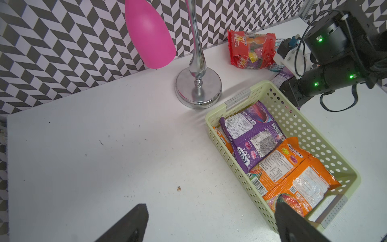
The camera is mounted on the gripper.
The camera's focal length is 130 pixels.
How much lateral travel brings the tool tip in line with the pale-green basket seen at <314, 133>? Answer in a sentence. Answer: The arm's lateral step to align the jaws with the pale-green basket seen at <314, 133> is 10.0 inches to the right.
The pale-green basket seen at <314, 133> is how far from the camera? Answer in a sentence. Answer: The distance from the camera to the pale-green basket seen at <314, 133> is 12.5 inches.
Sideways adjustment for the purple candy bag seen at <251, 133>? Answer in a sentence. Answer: Compared with the fingertips, the purple candy bag seen at <251, 133> sits off to the side by 4.5 inches to the right.
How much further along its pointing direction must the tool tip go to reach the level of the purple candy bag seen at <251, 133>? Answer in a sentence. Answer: Projected onto the approach axis, the distance from the fingertips to the purple candy bag seen at <251, 133> comes to 9.2 inches.
